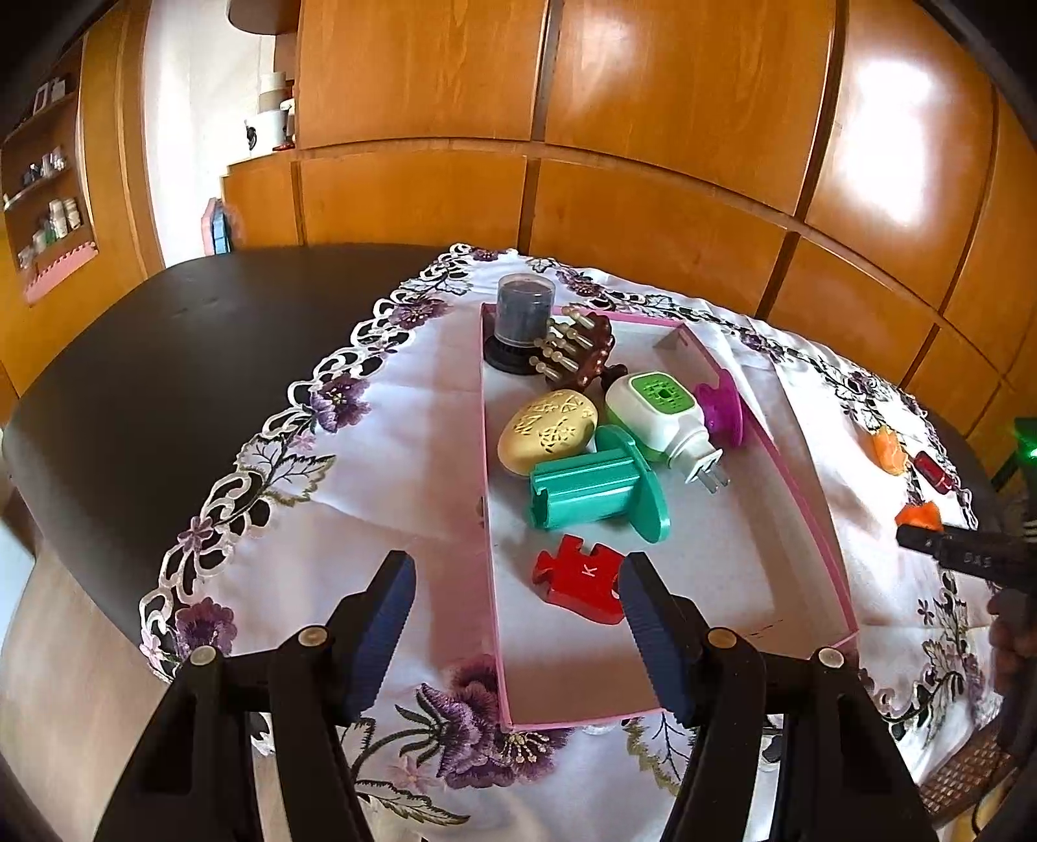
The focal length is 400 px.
Input: open gripper how much for the dark jar at pixel column 522, row 318, in cm?
Output: 4.0 cm
Input: How far is the magenta spool at pixel column 720, row 405 from the pink-rimmed tray at pixel column 756, row 540, in cm?
Output: 9.2 cm
Input: The white-green plug-in at pixel column 662, row 412 or the dark jar at pixel column 522, row 318, which one's closer?
Output: the white-green plug-in
Input: Which is closer to where the photo was taken from, the magenta spool at pixel column 720, row 405 or the teal spool at pixel column 597, row 496?
Output: the teal spool
